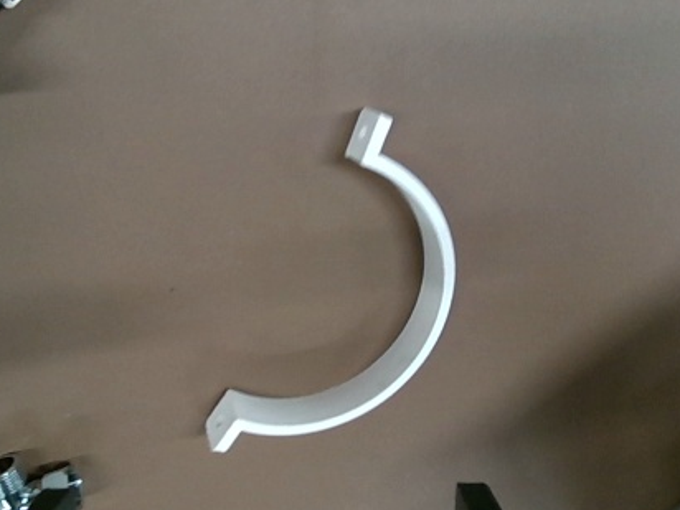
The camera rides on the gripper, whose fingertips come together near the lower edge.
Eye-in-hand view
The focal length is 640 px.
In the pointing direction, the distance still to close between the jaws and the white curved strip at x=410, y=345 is 196 mm.
